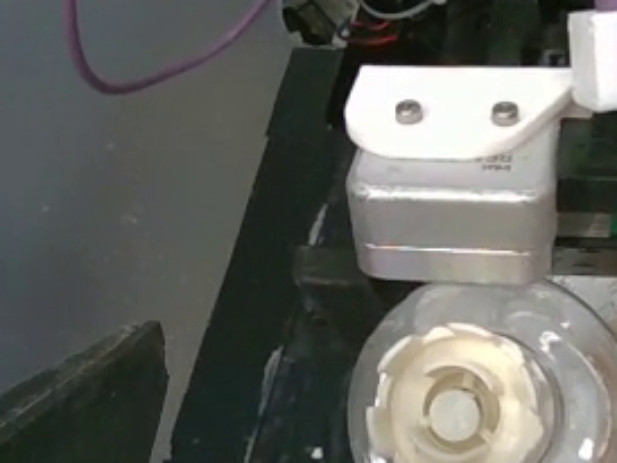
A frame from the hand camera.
1. Which is closer: the spot at pixel (136, 23), the spot at pixel (448, 278)? Format: JSON
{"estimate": "spot at pixel (448, 278)"}
2. From the viewpoint of this shot, is the spot at pixel (186, 215) under 9 inches away? Format: JSON
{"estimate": false}
3. Check whether the spot at pixel (179, 59) lies at a greater depth than the spot at pixel (256, 269). Format: JSON
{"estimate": true}
4. I need the actual distance from the spot at pixel (179, 59) to the spot at pixel (303, 14), not the on-screen one. Use inches. Format: JSON
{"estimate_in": 4.2}
5. is the spot at pixel (184, 154) closer than 60 inches to the camera
Format: JSON
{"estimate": true}
